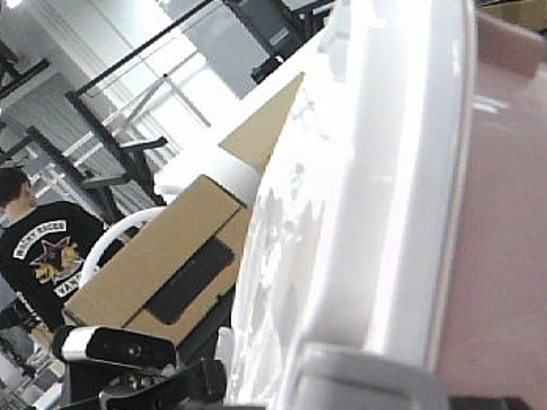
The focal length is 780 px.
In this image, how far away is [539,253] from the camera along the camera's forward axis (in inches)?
3.97

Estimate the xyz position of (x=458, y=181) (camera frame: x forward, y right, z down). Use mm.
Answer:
(99, 24, -3)

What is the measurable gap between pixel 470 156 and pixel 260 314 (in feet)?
0.24

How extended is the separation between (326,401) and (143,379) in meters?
0.37

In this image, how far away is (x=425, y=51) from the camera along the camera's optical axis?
0.372ft

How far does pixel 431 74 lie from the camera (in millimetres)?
111

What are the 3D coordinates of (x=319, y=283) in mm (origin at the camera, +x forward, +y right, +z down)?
(102, 6, 10)

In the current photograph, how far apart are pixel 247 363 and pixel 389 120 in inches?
3.22

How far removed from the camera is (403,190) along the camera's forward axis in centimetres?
10.4

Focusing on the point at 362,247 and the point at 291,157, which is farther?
the point at 291,157

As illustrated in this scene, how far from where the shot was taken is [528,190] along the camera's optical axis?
103mm

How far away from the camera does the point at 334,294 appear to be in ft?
0.33

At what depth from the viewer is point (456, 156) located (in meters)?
0.10

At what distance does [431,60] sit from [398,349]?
0.04 metres

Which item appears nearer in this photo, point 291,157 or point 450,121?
point 450,121

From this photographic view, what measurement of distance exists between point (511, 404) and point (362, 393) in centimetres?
2.1

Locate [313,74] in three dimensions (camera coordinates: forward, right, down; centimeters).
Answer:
(15.9, 0.8, -2.6)

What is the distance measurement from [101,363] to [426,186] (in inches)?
14.95

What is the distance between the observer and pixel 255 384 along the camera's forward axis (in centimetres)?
15.7

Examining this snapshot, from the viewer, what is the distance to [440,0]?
11.7 centimetres
